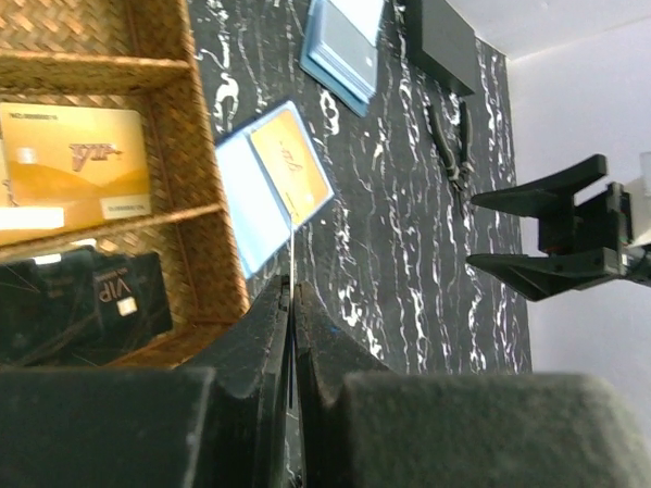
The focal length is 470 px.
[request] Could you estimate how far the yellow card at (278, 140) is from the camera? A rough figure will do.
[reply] 39 cm.
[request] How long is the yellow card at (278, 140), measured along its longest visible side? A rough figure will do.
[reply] 9 cm.
